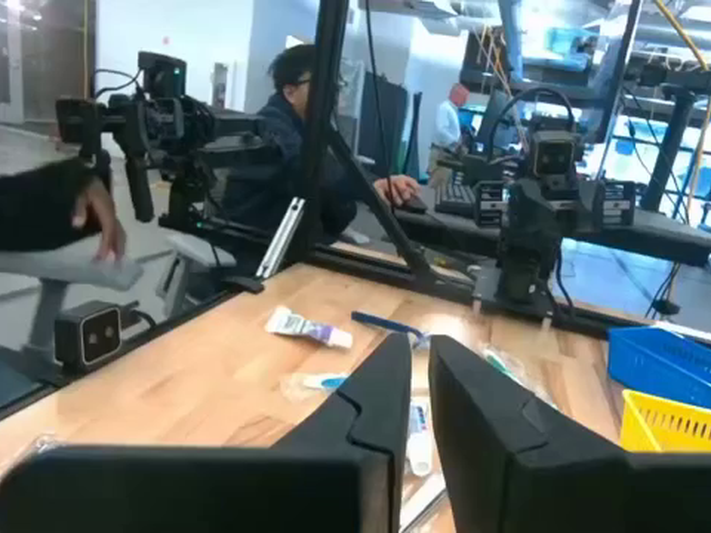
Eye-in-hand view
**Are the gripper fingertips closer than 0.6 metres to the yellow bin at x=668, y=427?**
Yes

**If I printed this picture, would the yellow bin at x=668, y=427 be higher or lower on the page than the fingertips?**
Lower

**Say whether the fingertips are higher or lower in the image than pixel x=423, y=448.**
Higher

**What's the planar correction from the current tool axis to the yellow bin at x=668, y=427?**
Right by 0.254 metres and down by 0.237 metres

